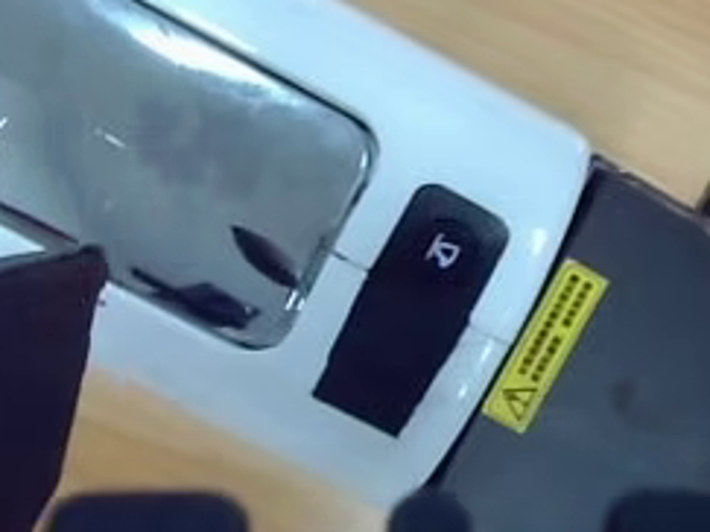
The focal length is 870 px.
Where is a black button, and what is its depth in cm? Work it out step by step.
Location: (442, 249)
Opposite edges: (359, 415), (466, 200)
Apparent size = √((466 - 359)² + (415 - 200)²) = 240 px
Actual size ≈ 4.6 cm
Depth = focal length × actual size / apparent size = 870 × 4.6 / 240 = 16.7 cm
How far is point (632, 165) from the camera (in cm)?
38.6
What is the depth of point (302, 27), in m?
0.173
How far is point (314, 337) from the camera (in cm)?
16.7
